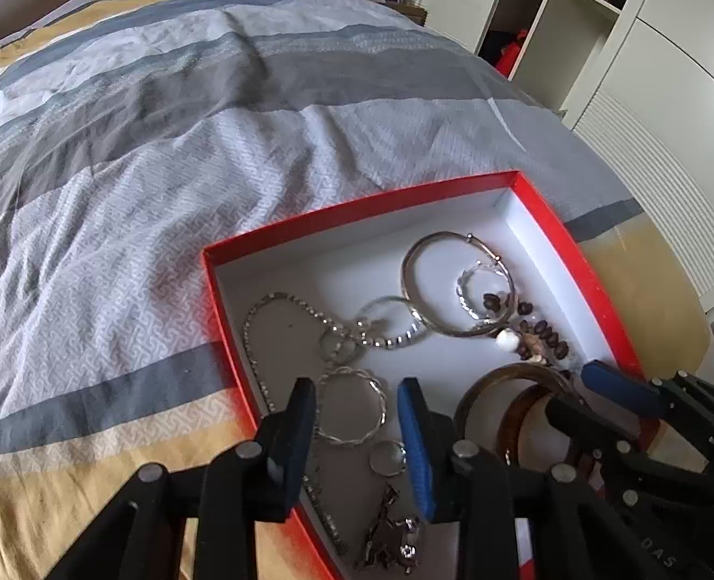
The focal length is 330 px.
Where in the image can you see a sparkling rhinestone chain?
(249, 333)

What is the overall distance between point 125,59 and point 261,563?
0.584m

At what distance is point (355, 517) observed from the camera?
0.413ft

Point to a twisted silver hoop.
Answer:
[351, 404]

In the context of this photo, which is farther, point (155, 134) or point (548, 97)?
point (548, 97)

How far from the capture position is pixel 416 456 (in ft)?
0.264

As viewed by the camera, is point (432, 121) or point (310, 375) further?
point (432, 121)

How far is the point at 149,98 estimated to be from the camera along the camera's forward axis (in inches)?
9.56

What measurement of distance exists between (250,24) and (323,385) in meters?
0.571

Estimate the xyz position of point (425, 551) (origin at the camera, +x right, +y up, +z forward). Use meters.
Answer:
(0.033, -0.125, 0.121)

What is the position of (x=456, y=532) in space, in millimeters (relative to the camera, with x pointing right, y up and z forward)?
(49, -120, 128)

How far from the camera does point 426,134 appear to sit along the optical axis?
0.850 feet

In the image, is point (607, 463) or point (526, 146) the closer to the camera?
point (607, 463)

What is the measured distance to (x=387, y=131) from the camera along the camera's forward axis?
0.252 m

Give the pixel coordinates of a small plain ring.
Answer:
(386, 458)

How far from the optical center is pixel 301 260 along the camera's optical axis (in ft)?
0.578

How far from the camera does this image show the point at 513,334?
6.60 inches

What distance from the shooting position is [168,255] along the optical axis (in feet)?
0.529

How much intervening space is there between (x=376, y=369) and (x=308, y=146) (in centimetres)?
16.2

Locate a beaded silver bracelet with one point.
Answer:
[389,323]

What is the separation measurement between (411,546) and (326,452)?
60 millimetres
